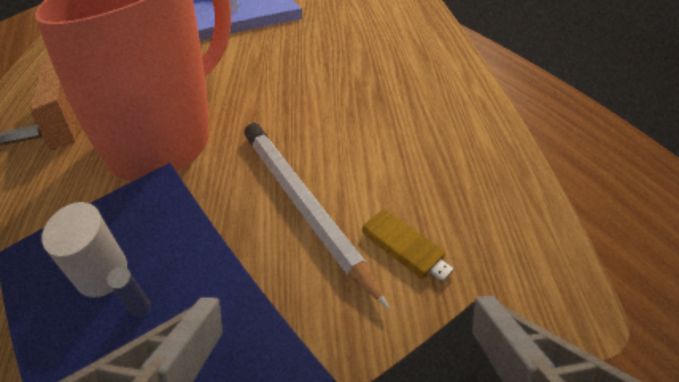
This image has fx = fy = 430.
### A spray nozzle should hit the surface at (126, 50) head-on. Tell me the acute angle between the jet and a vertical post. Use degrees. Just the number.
89

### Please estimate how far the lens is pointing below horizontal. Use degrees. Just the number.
47

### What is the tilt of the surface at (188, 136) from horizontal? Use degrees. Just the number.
83

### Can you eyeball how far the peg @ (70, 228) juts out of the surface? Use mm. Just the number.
26

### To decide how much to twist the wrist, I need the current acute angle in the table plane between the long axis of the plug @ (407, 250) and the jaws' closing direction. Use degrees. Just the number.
45

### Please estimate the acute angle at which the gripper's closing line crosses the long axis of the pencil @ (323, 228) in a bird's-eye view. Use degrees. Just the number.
57

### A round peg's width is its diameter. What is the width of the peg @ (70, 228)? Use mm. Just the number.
23

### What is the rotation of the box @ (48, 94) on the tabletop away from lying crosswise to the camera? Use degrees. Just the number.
63

